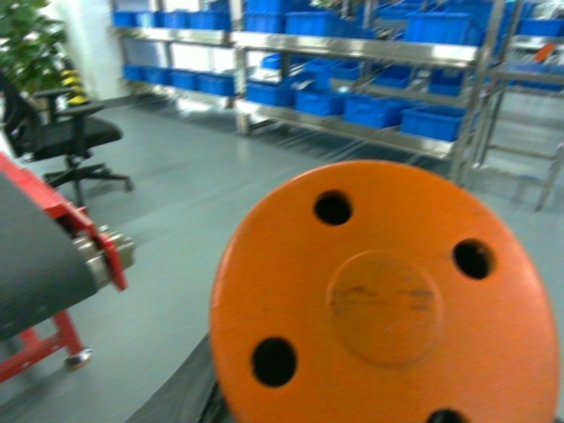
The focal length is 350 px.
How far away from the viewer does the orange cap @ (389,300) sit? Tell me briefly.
That's 7.5 cm.

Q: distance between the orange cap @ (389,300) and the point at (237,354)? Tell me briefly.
Roughly 3.3 cm.

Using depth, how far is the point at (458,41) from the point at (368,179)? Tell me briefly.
It comes to 233.3 cm.

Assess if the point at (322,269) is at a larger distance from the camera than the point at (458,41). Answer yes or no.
No

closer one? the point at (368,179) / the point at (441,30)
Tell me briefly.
The closer one is the point at (368,179).

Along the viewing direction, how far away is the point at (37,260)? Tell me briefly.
Estimated at 47.1 cm.

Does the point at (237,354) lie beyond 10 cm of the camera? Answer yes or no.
No

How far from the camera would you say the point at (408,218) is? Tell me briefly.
Depth: 8.3 cm.

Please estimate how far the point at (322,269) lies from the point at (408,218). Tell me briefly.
Best guess: 2.3 cm.

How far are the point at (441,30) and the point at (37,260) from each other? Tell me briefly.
Best guess: 226.2 cm.

